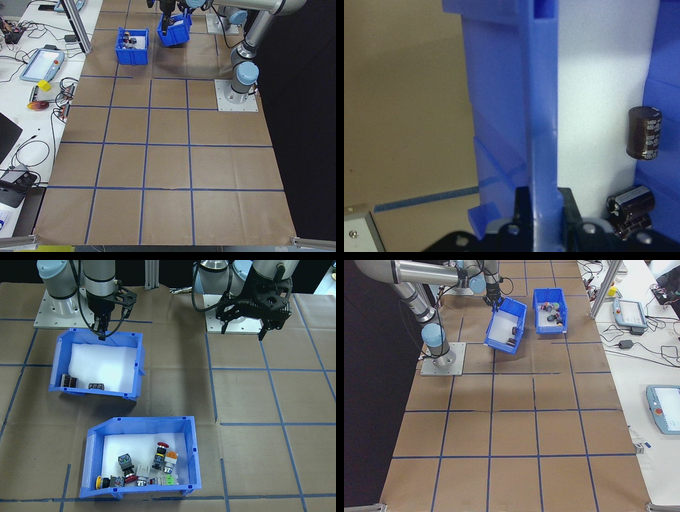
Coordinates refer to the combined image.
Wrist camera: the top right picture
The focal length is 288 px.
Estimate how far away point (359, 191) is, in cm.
34.6
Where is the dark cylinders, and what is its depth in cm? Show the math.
Pixel: (644, 132)
Edges: (642, 160), (645, 106)
Apparent size = sqrt((645 - 642)^2 + (160 - 106)^2) = 54 px
Physical size: about 4.8 cm
Depth = focal length * physical size / apparent size = 288 * 4.8 / 54 = 25.6 cm
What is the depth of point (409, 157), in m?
0.339
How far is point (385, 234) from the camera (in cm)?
36.5
